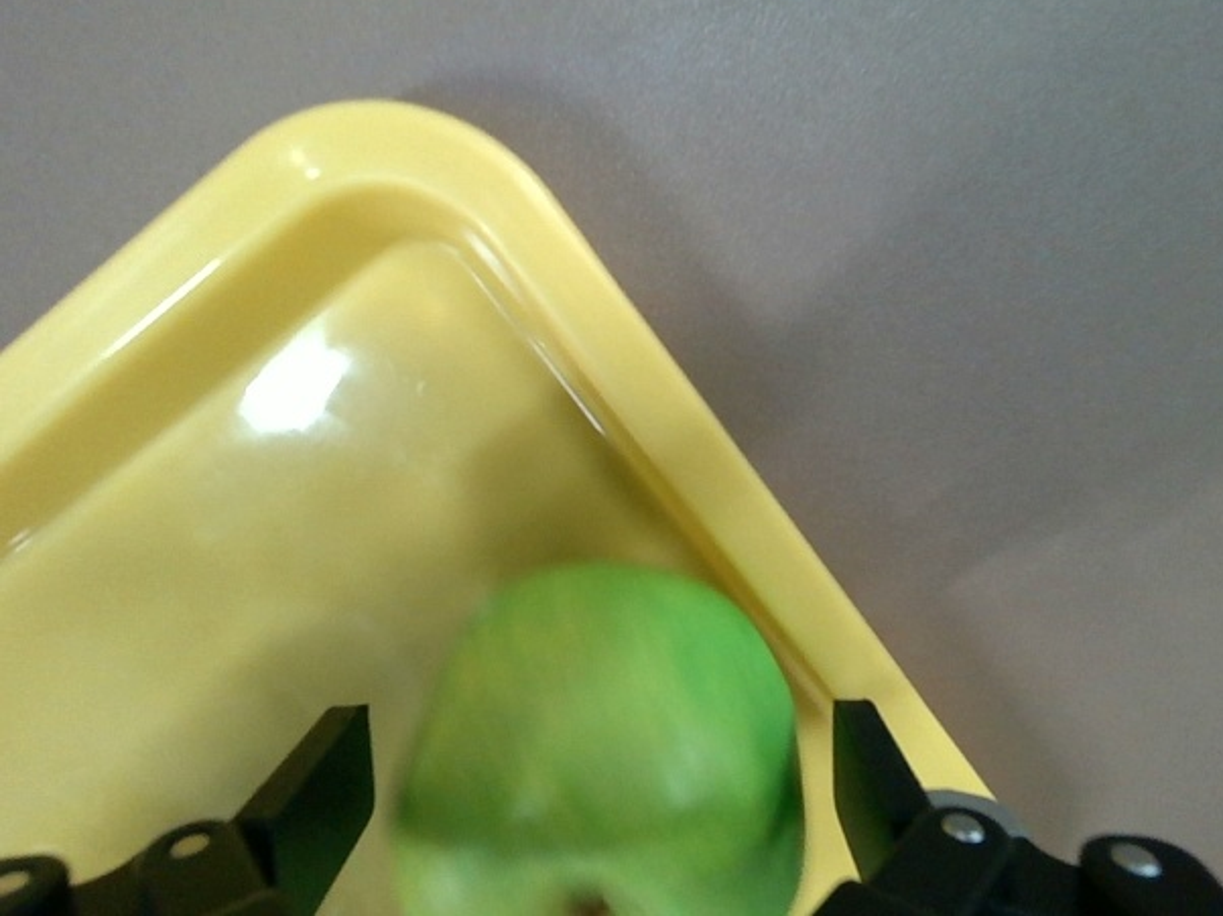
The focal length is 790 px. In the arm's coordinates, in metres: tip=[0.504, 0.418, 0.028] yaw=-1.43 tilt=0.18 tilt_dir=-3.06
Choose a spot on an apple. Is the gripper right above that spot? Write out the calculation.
Apple: pixel (600, 752)
Spot straight below the gripper: (603, 717)
Gap right in the image ~ 0.003 m
Gap up in the image ~ 0.019 m (measured in the arm's xy plane; from this camera angle, the point appears below the landing spot)
Image right, in the arm's axes = (cos(yaw), sin(yaw)) = (cos(-1.43), sin(-1.43)) = (0.140, -0.990)
Image up, in the arm's axes = (-sin(yaw), cos(yaw)) = (0.990, 0.140)
Move = gap right * image right + gap up * image up = 0.003 * (0.140, -0.990) + 0.019 * (0.990, 0.140) = (0.019, 0.000) m
Target = tip + move = (0.504, 0.418) + (0.019, 0.000) = (0.523, 0.418) m
Distance to move = sqrt(0.019**2 + 0.000**2) = 0.019 m
Lined up (within 0.02 m)? 0.019 < 0.02, so yes
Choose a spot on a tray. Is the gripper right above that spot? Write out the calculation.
Tray: pixel (244, 508)
Spot straight below the gripper: (603, 717)
Gap right in the image ~ -0.080 m
Gap up in the image ~ 0.039 m
Image right, in the arm's axes = (cos(yaw), sin(yaw)) = (cos(-1.43), sin(-1.43)) = (0.140, -0.990)
Image up, in the arm's axes = (-sin(yaw), cos(yaw)) = (0.990, 0.140)
Move = gap right * image right + gap up * image up = -0.080 * (0.140, -0.990) + 0.039 * (0.990, 0.140) = (0.027, 0.085) m
Target = tip + move = (0.504, 0.418) + (0.027, 0.085) = (0.531, 0.503) m
Distance to move = sqrt(0.027**2 + 0.085**2) = 0.089 m
Lined up (within 0.02 m)? 0.089 >= 0.02, so no
